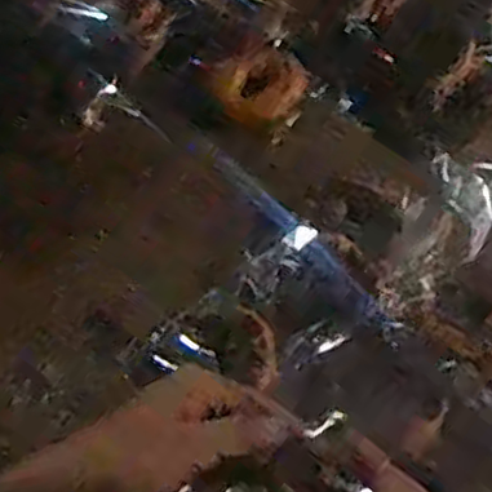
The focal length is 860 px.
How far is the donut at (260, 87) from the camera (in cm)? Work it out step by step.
Opposite edges: (208, 83), (310, 83)
True span: about 9.5 cm
Span in the image = 310 - 208 = 102 px
Distance from the camera = focal length * true span / span in the image = 860 * 9.5 / 102 = 80.1 cm
